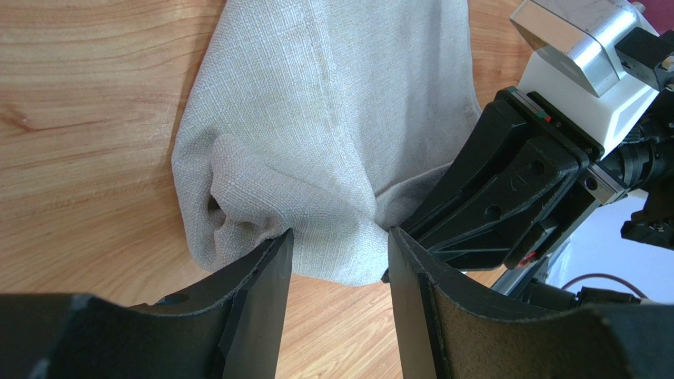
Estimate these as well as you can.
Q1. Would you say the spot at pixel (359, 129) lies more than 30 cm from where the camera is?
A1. no

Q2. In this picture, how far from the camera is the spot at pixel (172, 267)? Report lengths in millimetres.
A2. 140 mm

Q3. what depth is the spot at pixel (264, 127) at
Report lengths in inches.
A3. 6.1 in

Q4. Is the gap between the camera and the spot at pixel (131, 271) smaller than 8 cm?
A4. no

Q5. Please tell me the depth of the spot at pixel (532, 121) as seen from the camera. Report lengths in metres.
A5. 0.170 m

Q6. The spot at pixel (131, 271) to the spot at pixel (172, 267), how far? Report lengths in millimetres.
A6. 15 mm

